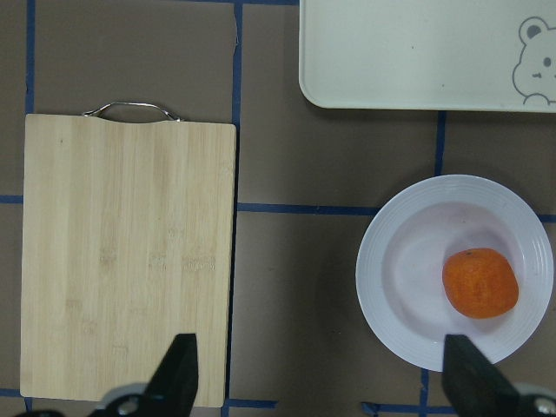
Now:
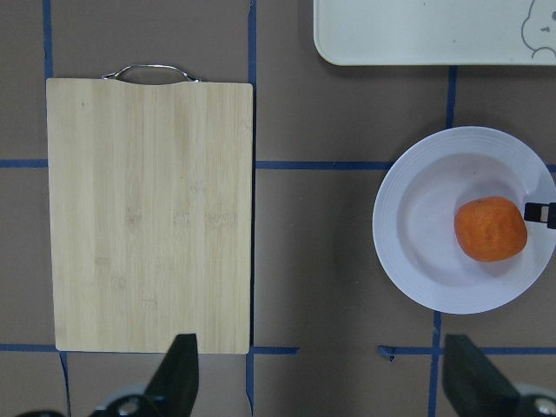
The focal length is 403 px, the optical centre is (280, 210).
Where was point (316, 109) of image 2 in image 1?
[300, 151]
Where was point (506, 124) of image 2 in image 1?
[497, 172]
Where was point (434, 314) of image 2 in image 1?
[421, 371]
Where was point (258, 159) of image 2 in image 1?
[240, 201]
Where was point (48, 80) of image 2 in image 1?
[27, 115]
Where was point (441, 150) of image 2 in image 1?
[429, 198]
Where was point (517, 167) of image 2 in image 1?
[508, 217]
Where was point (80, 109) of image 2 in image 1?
[58, 146]
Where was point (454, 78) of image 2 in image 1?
[443, 124]
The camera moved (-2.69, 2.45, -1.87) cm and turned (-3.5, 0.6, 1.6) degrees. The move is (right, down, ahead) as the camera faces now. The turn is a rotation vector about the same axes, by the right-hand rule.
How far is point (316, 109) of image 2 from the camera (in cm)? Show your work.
In image 1: (300, 151)
Lens distortion: small
With the camera's turn undone = (300, 151) rotated by (3.5, -0.6, -1.6) degrees = (294, 125)
Parallax in x = 294 - 316 = -22 px
Pixels from centre = 294 - 280 = 14 px
Depth = (focal length * move right - pixels from centre * move ahead) / parallax = (403 * (-2.69) - 14 * (-1.87)) / (-22) = (-1084.07 - (-26.18)) / (-22) = -1057.89 / (-22) = 48.1 cm
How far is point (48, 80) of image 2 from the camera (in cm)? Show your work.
In image 1: (27, 115)
Lens distortion: small
With the camera's turn undone = (27, 115) rotated by (3.5, -0.6, -1.6) degrees = (14, 95)
Parallax in x = 14 - 48 = -34 px
Pixels from centre = 14 - 280 = -266 px
Depth = (focal length * move right - pixels from centre * move ahead) / parallax = (403 * (-2.69) - (-266) * (-1.87)) / (-34) = (-1084.07 - 497.42) / (-34) = -1581.49 / (-34) = 46.5 cm
